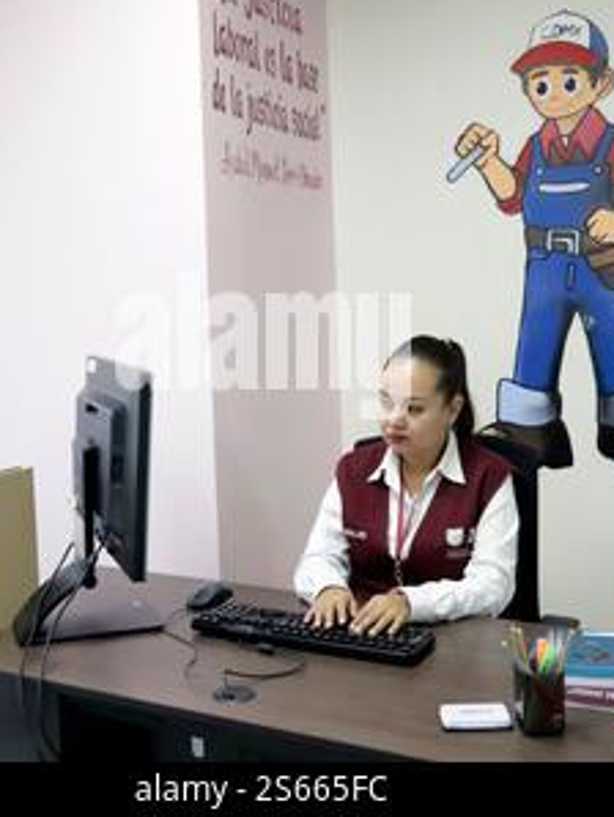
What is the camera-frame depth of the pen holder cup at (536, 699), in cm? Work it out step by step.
Opposite edges: (538, 673), (538, 737)
Real size across the line of sight ≈ 8.8 cm
Size in the image = 737 - 673 = 64 px
Focal length ≈ 1030 px
Depth = focal length × real size / size in the image = 1030 × 8.8 / 64 = 141.6 cm
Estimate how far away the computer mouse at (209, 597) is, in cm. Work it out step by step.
Opposite edges: (186, 608), (230, 586)
Real size across the line of sight ≈ 9.7 cm
Size in the image = √((230 - 186)² + (608 - 586)²) = 49 px
Depth = focal length × real size / size in the image = 1030 × 9.7 / 49 = 203.9 cm
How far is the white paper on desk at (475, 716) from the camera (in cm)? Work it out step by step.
Opposite edges: (438, 716), (512, 716)
Real size across the line of sight ≈ 10.5 cm
Size in the image = 512 - 438 = 74 px
Depth = focal length × real size / size in the image = 1030 × 10.5 / 74 = 146.1 cm
